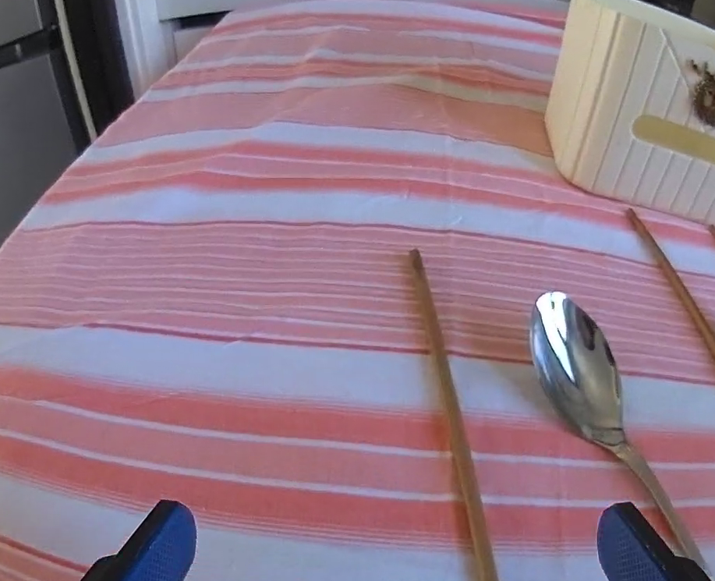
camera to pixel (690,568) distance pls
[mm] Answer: Looks like 63mm.
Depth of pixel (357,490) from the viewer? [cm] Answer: 15.5cm.
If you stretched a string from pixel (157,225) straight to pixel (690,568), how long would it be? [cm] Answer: Looks like 28.1cm.
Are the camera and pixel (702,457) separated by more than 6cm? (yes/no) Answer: yes
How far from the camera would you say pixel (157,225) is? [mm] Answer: I'd say 261mm.
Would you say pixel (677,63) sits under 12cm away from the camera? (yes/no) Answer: no
